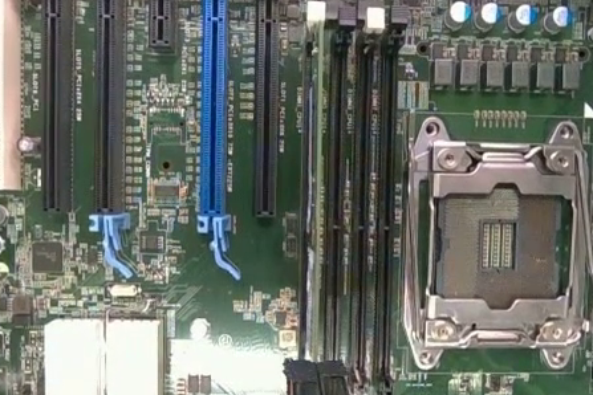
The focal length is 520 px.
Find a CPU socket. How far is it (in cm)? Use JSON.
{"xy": [498, 259], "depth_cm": 21.4}
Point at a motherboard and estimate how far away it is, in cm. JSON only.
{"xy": [385, 133], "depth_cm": 21.1}
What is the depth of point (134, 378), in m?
0.20
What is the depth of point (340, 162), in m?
0.21
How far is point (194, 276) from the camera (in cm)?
21.3
